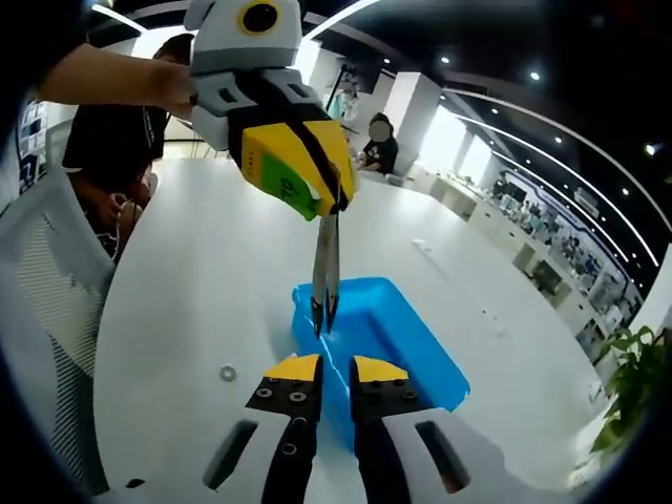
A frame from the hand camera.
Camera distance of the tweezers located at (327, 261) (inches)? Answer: About 4.3 inches.
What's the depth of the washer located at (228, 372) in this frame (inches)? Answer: About 6.4 inches.
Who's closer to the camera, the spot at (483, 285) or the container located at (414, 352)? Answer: The container located at (414, 352).
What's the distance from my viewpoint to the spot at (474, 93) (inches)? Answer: About 102.9 inches.
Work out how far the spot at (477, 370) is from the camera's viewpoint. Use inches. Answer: About 9.7 inches.
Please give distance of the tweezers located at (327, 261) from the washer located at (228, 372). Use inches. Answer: About 5.8 inches.
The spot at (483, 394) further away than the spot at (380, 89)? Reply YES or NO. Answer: NO.
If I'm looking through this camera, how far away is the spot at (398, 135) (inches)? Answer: About 140.7 inches.
